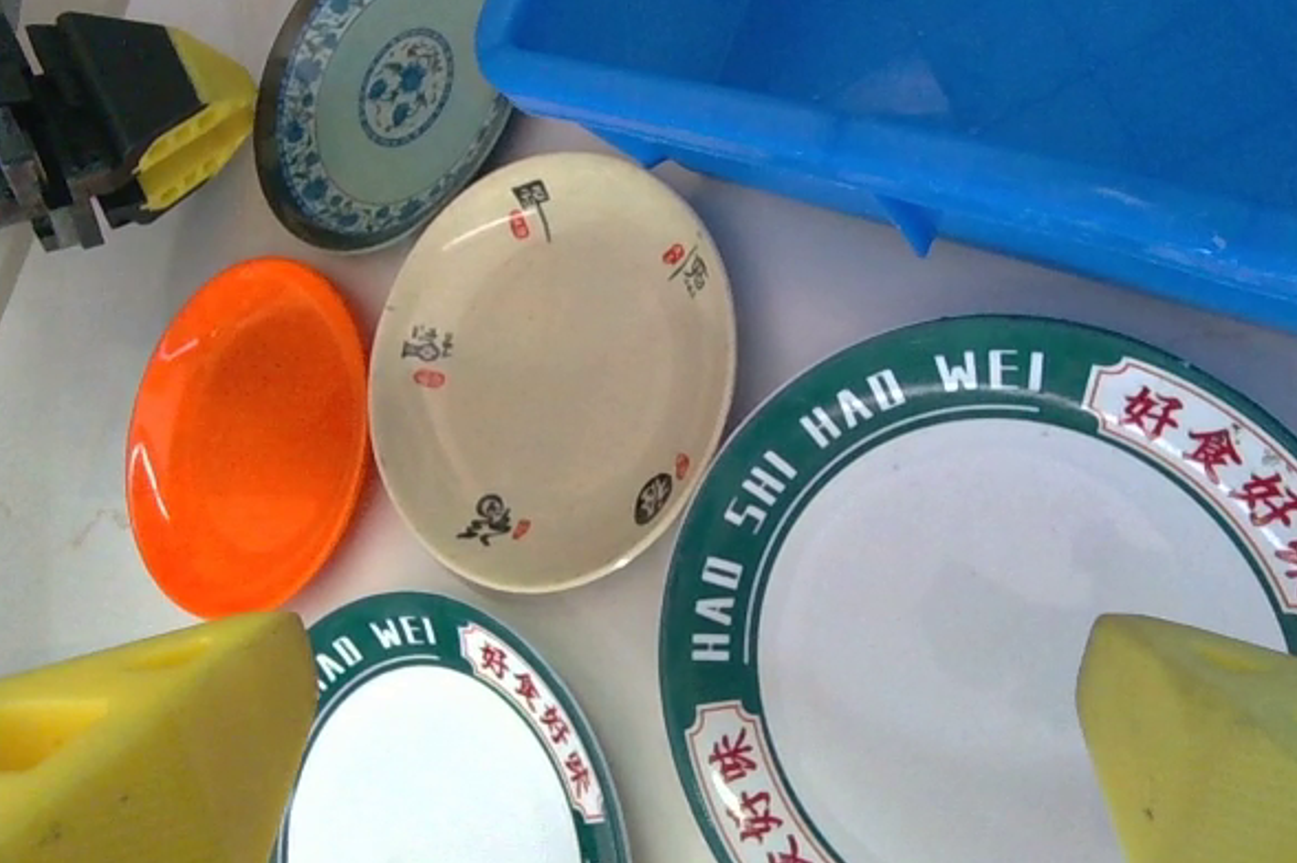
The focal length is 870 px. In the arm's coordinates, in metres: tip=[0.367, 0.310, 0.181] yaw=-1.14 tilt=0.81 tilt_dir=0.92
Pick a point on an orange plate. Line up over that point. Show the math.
Orange plate: pixel (241, 439)
Going straight down, the gripper lands at: (952, 592)
Offset right in the picture ≈ -0.294 m
Offset up in the picture ≈ 0.055 m
Picture right, in the arm's axes = (cos(yaw), sin(yaw)) = (cos(-1.14), sin(-1.14)) = (0.418, -0.909)
Picture up, in the arm's axes = (-sin(yaw), cos(yaw)) = (0.909, 0.418)
Move = offset right × picture right + offset up × picture up = -0.294 × (0.418, -0.909) + 0.055 × (0.909, 0.418) = (-0.073, 0.290) m
New position = tip + move = (0.367, 0.310) + (-0.073, 0.290) = (0.294, 0.600) m
Length of the move = √((-0.073)² + 0.290²) = 0.299 m
Already lined up (within 0.02 m)? 0.299 ≥ 0.02, so no
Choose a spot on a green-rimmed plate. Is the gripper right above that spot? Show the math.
Green-rimmed plate: pixel (1018, 613)
Going straight down, the gripper lands at: (952, 592)
Offset right in the picture ≈ 0.016 m
Offset up in the picture ≈ -0.005 m
Picture right, in the arm's axes = (cos(yaw), sin(yaw)) = (cos(-1.14), sin(-1.14)) = (0.418, -0.909)
Picture up, in the arm's axes = (-sin(yaw), cos(yaw)) = (0.909, 0.418)
Move = offset right × picture right + offset up × picture up = 0.016 × (0.418, -0.909) + (-0.005) × (0.909, 0.418) = (0.002, -0.017) m
New position = tip + move = (0.367, 0.310) + (0.002, -0.017) = (0.369, 0.293) m
Length of the move = √(0.002² + (-0.017)²) = 0.017 m
Lined up (within 0.02 m)? 0.017 < 0.02, so yes
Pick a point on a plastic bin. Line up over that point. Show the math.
Plastic bin: pixel (1044, 20)
Going straight down, the gripper lands at: (952, 592)
Offset right in the picture ≈ 0.036 m
Offset up in the picture ≈ 0.160 m
Picture right, in the arm's axes = (cos(yaw), sin(yaw)) = (cos(-1.14), sin(-1.14)) = (0.418, -0.909)
Picture up, in the arm's axes = (-sin(yaw), cos(yaw)) = (0.909, 0.418)
Move = offset right × picture right + offset up × picture up = 0.036 × (0.418, -0.909) + 0.160 × (0.909, 0.418) = (0.160, 0.034) m
New position = tip + move = (0.367, 0.310) + (0.160, 0.034) = (0.527, 0.344) m
Length of the move = √(0.160² + 0.034²) = 0.164 m
Already lined up (within 0.02 m)? 0.164 ≥ 0.02, so no
